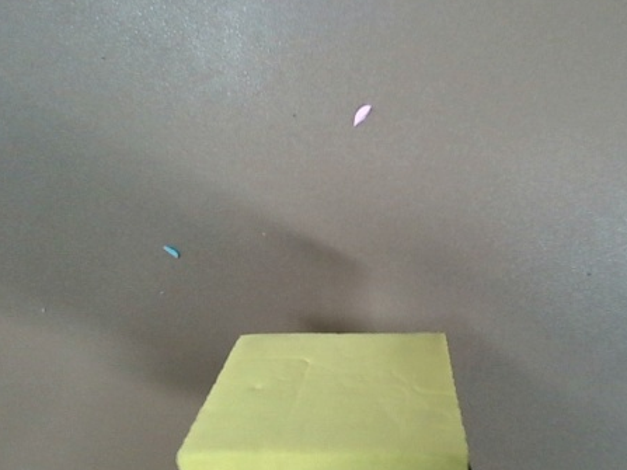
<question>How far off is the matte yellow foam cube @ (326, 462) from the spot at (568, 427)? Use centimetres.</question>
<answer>about 15.9 cm</answer>
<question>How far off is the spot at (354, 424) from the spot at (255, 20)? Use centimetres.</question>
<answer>about 15.0 cm</answer>
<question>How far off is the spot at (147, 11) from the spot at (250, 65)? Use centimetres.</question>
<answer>about 4.0 cm</answer>
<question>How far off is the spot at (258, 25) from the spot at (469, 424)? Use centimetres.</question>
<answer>about 18.1 cm</answer>
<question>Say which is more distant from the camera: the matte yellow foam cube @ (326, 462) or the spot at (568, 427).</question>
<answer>the spot at (568, 427)</answer>
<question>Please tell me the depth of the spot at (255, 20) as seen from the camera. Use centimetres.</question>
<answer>about 20.5 cm</answer>
